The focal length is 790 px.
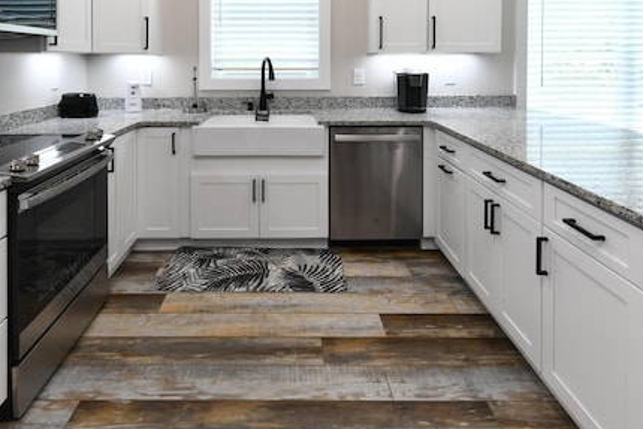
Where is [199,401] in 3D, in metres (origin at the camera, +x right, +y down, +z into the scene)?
(-0.41, 0.63, 2.69)

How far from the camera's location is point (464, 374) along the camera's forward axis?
295 centimetres

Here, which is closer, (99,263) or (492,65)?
(99,263)

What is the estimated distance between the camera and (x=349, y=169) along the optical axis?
4.88 metres

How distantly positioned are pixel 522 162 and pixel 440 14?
8.46ft

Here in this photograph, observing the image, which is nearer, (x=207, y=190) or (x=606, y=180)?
(x=606, y=180)

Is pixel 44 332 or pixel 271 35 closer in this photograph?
pixel 44 332

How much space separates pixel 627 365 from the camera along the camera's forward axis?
1936mm

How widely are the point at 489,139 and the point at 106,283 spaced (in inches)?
75.8

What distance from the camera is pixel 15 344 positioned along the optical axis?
2474mm

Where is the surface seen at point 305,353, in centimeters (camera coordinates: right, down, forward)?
(-6, 55, 317)

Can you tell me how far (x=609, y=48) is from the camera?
219 inches

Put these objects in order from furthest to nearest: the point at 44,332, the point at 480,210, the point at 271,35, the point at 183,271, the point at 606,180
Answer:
the point at 271,35 → the point at 183,271 → the point at 480,210 → the point at 44,332 → the point at 606,180

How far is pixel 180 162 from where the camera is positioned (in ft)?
15.8

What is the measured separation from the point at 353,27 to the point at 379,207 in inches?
52.1

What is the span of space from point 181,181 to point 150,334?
1632 millimetres

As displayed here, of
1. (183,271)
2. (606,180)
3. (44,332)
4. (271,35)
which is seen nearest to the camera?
(606,180)

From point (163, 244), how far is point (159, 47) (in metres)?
1.33

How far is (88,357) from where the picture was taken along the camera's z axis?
10.1ft

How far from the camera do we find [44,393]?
2.73m

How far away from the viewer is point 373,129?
15.9ft

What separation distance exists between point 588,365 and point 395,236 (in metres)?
2.77

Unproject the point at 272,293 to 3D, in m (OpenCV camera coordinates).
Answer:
(-0.25, 0.40, 4.02)
